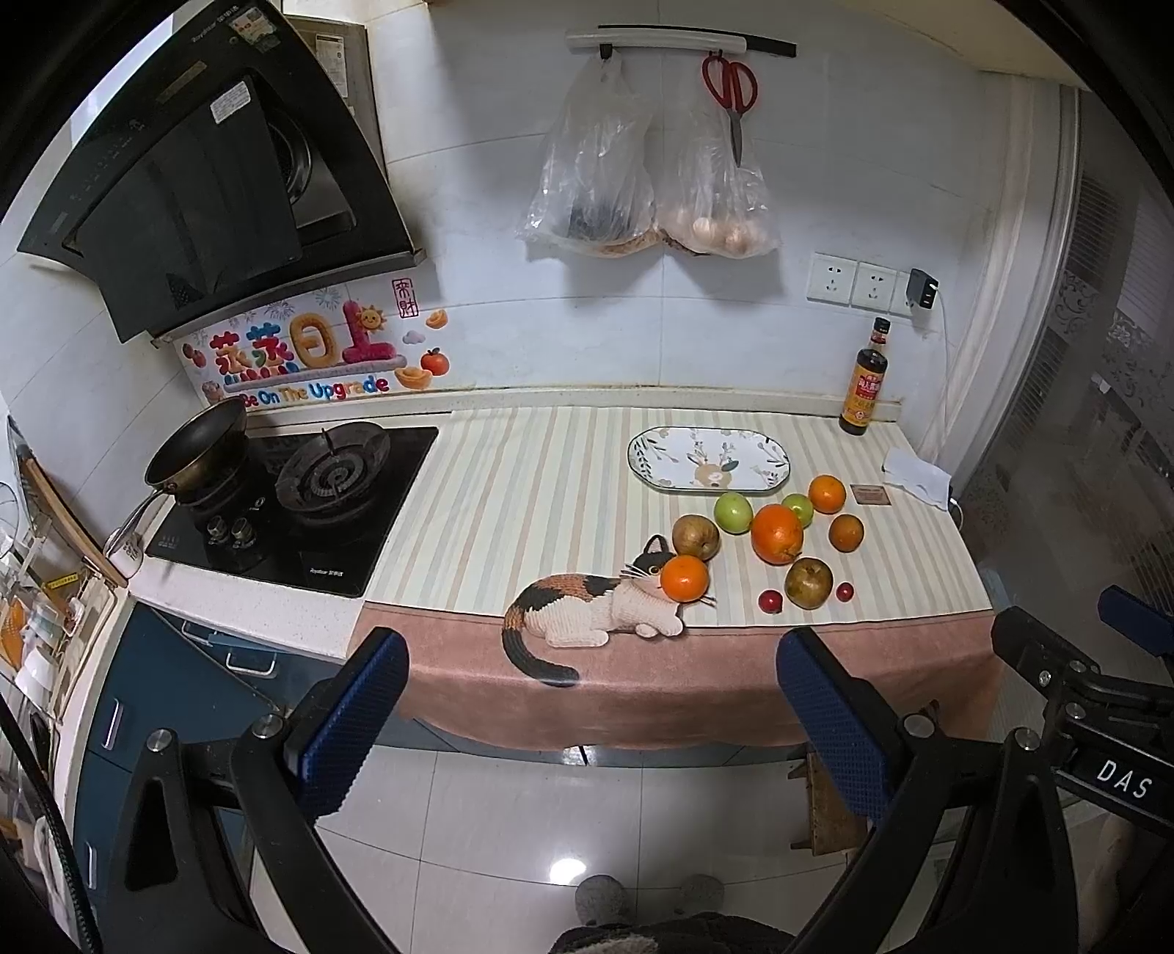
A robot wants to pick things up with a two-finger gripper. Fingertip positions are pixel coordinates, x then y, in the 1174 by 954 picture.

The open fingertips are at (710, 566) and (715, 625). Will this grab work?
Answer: No

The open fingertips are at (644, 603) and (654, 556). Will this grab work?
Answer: No

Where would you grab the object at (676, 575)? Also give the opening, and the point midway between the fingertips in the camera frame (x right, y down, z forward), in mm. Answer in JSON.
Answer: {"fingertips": [[657, 566], [717, 594]], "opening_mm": 89, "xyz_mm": [126, 106, 576]}

